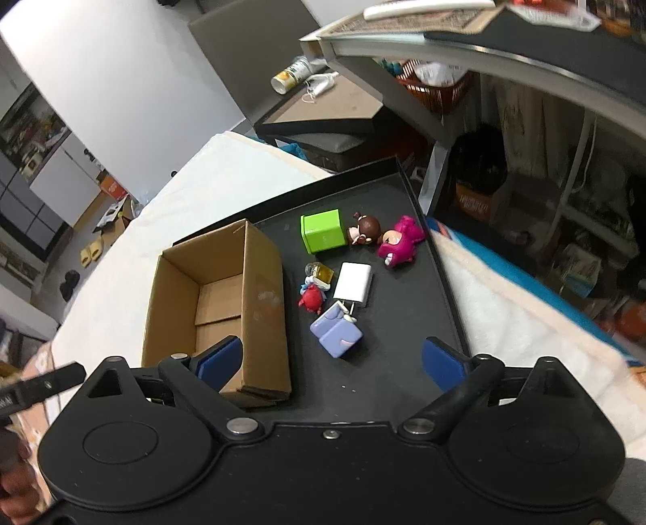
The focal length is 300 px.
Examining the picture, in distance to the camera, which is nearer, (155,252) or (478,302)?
(478,302)

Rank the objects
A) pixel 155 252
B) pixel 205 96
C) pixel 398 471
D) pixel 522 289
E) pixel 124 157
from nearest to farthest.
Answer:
pixel 398 471, pixel 522 289, pixel 155 252, pixel 124 157, pixel 205 96

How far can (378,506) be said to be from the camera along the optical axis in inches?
1.43

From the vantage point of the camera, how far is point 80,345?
1.657ft

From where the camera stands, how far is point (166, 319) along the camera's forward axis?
0.34 metres

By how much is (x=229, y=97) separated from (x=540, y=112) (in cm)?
158.6

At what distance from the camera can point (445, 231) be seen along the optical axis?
1.155ft

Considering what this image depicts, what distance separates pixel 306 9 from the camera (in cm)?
70.1

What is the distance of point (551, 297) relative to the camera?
26.2 centimetres

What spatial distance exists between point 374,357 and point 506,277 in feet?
0.55

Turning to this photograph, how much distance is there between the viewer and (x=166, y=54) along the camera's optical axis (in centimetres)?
106.6

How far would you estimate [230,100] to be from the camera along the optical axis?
1.46 m

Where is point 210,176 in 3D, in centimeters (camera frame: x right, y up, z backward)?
(-27.0, 19.8, -60.7)

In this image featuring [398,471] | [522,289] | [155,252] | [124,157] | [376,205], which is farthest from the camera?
[124,157]

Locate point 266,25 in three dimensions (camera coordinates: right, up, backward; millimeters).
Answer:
(-196, 719, -668)

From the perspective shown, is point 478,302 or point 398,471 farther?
point 478,302

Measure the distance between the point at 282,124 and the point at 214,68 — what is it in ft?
1.06

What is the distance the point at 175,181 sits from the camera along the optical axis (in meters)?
0.67

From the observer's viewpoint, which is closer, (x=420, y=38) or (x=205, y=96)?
(x=420, y=38)

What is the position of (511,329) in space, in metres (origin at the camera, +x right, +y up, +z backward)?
(0.179, -0.063, -0.258)

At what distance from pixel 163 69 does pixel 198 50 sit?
0.695 ft

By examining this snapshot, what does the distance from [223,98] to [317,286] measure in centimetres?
157.3

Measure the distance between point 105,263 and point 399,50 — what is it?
0.79m
